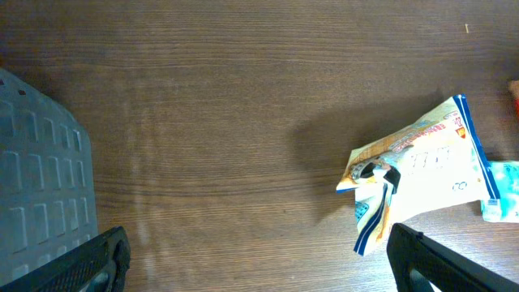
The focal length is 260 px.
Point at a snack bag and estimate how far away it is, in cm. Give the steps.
Location: (417, 173)
Edges: (355, 197), (481, 145)
Size in pixels = √((481 - 355)² + (197 - 145)²) = 136 px
Actual size ≈ 17.0 cm
Distance = focal length · actual size / size in pixels = 260 · 17.0 / 136 = 32.5 cm
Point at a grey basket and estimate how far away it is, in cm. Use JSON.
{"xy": [47, 202], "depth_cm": 21.4}
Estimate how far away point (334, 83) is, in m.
0.348
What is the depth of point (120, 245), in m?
0.092
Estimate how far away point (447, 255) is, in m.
0.070
